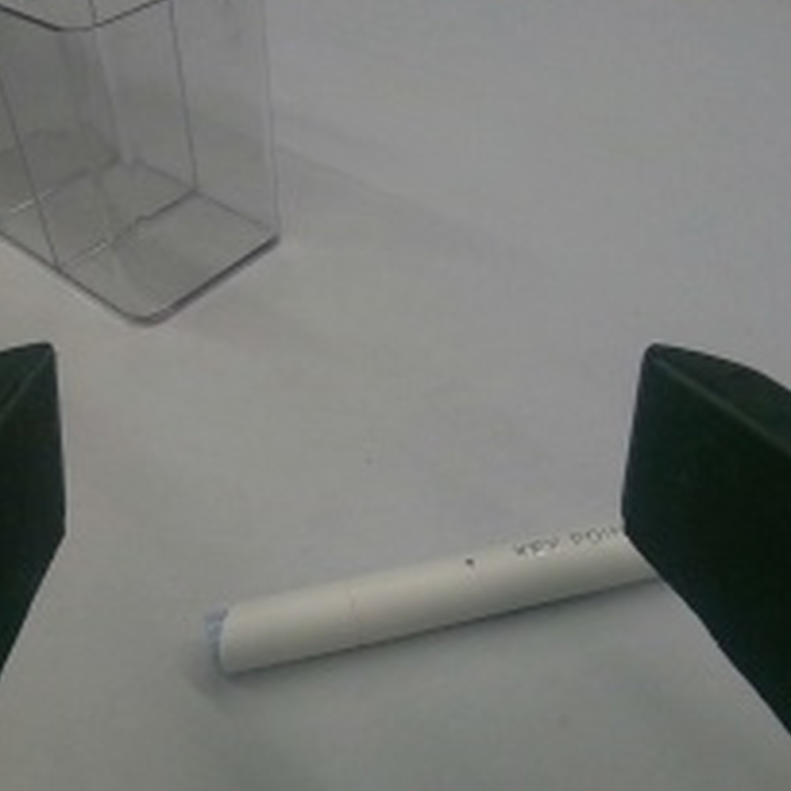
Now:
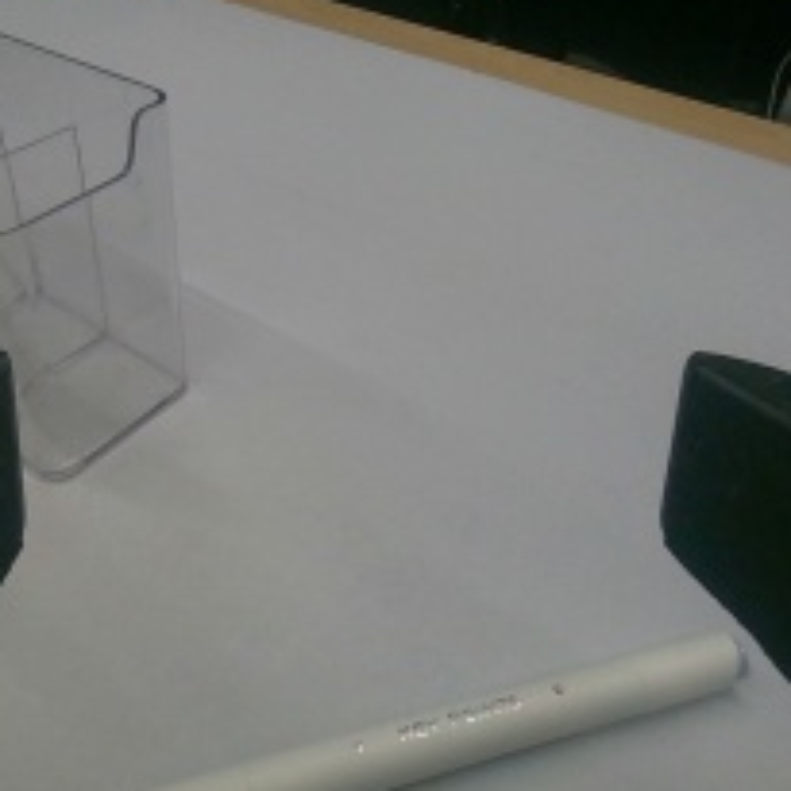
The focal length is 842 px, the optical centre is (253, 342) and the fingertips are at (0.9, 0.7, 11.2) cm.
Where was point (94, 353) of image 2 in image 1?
[184, 207]
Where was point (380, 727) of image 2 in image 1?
[490, 547]
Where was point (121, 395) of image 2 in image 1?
[211, 246]
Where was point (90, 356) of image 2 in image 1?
[180, 211]
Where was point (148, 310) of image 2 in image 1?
[239, 169]
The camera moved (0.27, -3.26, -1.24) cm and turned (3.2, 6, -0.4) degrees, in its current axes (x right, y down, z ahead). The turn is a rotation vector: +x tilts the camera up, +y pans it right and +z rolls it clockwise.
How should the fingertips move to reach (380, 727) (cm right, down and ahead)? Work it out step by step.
In image 1: (490, 547)
Lens distortion: small
With the camera's turn undone = (490, 547) rotated by (-3.2, -6, 0.4) degrees = (398, 593)
Shift in y = 593 − 727 = -134 px
Pixels from centre = 593 − 342 = 251 px
Depth = (focal length × move down − pixels from centre × move ahead) ÷ shift = (842 × (-3.26) − 251 × (-1.24)) ÷ (-134) = (-2744.92 − (-311.24)) ÷ (-134) = -2433.68 ÷ (-134) = 18.2 cm
Right of the camera = (x − centre x) × depth ÷ focal length = (380 − 253) × 18.2 ÷ 842 = 2.7 cm
Down from the camera = (y − centre y) × depth ÷ focal length = (727 − 342) × 18.2 ÷ 842 = 8.3 cm
From the fingertips = (right, down, depth) − fingertips = (2.7, 8.3, 18.2) − (0.9, 0.7, 11.2) = (1.8, 7.6, 7.0) cm
Would the fingertips close on that exact spot? no
